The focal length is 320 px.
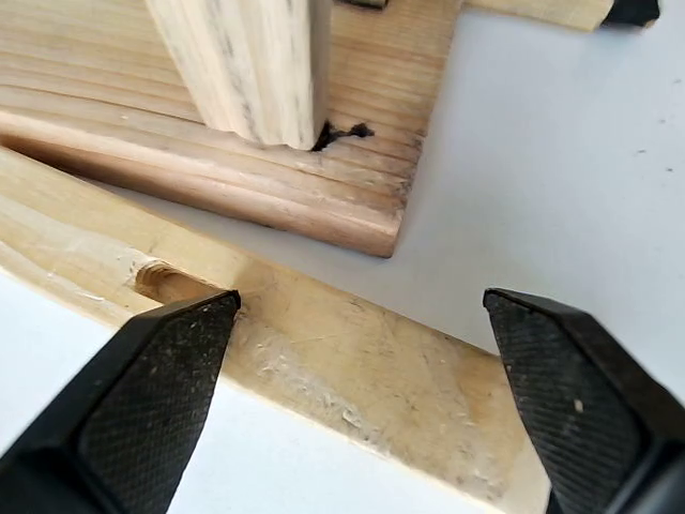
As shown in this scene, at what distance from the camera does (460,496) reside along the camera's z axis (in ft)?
0.276

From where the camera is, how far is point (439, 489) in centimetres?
8.8

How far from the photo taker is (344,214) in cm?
10.9

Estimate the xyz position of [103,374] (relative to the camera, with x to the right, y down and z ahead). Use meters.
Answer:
(-0.043, 0.017, 0.056)

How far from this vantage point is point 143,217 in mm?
111

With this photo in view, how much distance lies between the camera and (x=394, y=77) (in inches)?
5.19

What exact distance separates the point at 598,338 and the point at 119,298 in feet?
0.413

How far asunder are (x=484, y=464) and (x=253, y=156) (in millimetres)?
118

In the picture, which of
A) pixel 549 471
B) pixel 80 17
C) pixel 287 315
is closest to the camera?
pixel 549 471

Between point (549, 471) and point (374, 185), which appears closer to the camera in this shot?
point (549, 471)

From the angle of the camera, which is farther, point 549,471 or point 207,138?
point 207,138

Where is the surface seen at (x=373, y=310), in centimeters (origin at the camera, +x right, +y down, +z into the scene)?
(0.7, 1.0, 10.1)

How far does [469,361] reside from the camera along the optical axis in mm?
96

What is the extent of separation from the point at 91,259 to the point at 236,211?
1.94 inches

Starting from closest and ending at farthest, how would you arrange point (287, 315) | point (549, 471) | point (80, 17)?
1. point (549, 471)
2. point (287, 315)
3. point (80, 17)

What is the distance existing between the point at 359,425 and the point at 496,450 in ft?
0.122

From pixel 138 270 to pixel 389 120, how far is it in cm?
10.1

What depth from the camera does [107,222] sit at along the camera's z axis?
0.363 ft

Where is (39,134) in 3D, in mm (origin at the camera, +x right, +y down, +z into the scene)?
(-121, -55, 124)

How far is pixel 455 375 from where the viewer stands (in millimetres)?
94

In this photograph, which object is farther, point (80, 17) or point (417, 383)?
point (80, 17)

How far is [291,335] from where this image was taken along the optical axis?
0.098m
